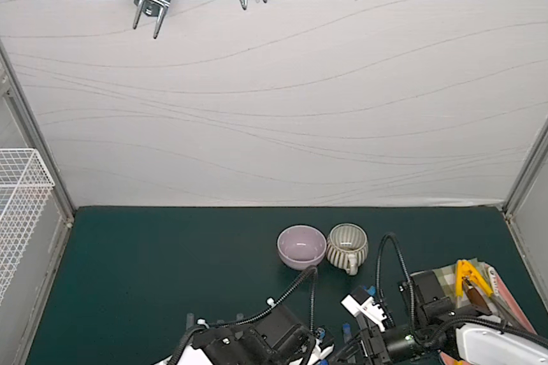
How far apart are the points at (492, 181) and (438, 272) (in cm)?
32.3
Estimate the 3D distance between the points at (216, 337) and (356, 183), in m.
0.759
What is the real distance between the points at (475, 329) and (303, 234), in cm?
55.3
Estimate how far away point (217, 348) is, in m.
0.570
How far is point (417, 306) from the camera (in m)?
0.742
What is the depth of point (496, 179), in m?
1.217
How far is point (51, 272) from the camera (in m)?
1.171
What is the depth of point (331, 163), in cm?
118.6
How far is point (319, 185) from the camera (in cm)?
119.4
